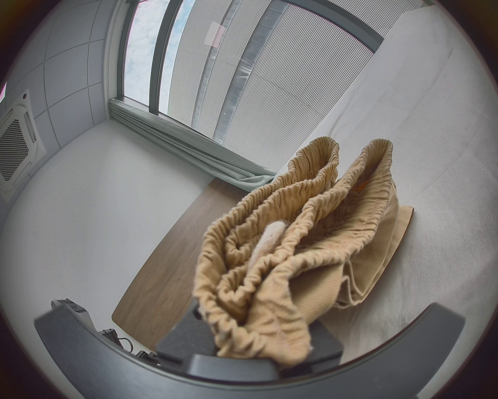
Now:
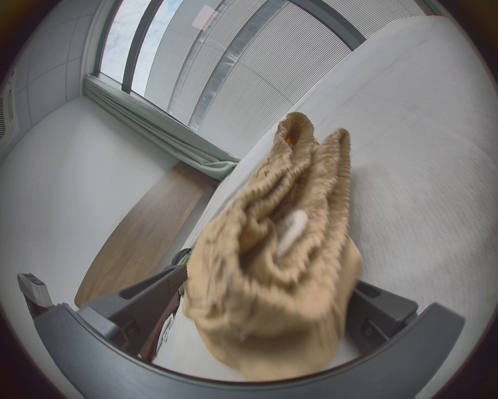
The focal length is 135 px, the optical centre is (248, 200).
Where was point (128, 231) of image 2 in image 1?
[170, 248]
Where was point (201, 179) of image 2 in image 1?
[238, 194]
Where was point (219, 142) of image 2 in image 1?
[253, 156]
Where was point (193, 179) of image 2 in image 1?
[229, 195]
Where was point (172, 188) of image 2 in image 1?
[210, 205]
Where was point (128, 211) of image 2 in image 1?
[169, 229]
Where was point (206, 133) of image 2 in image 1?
[239, 149]
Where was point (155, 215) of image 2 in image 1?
[196, 232]
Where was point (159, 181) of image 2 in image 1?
[197, 198]
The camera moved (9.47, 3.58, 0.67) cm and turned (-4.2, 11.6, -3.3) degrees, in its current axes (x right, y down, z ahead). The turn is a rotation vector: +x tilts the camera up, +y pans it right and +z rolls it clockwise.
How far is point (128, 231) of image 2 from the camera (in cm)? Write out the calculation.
Match in image 1: (170, 248)
Lens distortion: too large to triangulate
Depth by eye ≈ 71.8 cm
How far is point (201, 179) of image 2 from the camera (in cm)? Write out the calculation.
Match in image 1: (238, 194)
Lens distortion: small
With the camera's turn undone = (238, 194) rotated by (4.2, -11.6, 3.3) degrees = (210, 182)
Disparity in x = 210 − 201 = 9 px, too small to triangulate
Depth by eye ≈ 125.7 cm
